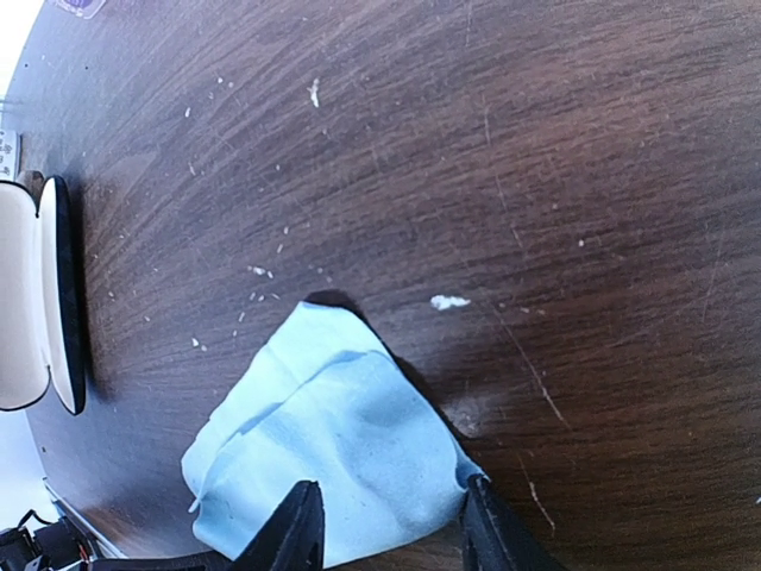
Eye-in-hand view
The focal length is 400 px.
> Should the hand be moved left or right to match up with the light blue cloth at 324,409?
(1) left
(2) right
(1)
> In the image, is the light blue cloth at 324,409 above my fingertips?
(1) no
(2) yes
(2)
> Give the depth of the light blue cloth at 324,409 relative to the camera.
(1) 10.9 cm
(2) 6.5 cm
(1)
